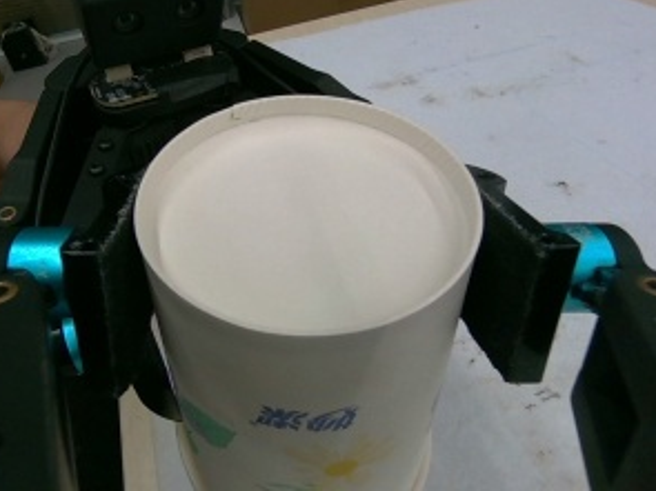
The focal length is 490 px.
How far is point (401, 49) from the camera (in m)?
0.454
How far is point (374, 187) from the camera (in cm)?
8.2
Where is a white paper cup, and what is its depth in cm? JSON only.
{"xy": [310, 212], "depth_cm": 8.0}
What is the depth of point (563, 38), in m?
0.429
